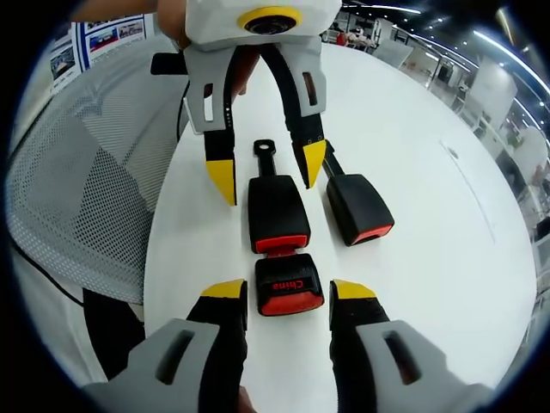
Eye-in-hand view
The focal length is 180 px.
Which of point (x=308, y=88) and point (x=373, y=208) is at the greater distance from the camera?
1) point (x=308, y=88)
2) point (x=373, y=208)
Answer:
2) point (x=373, y=208)
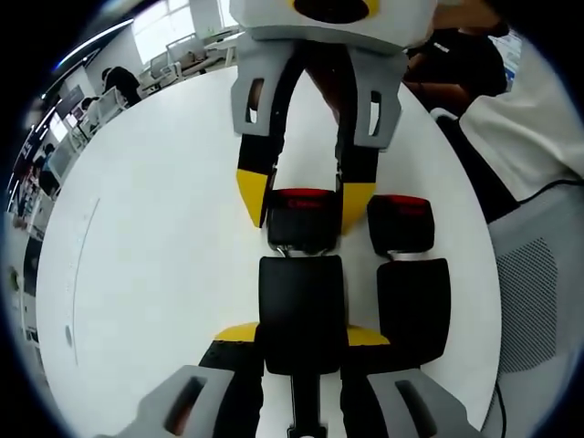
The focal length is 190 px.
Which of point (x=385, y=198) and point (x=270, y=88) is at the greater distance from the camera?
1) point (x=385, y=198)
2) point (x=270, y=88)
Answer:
1) point (x=385, y=198)
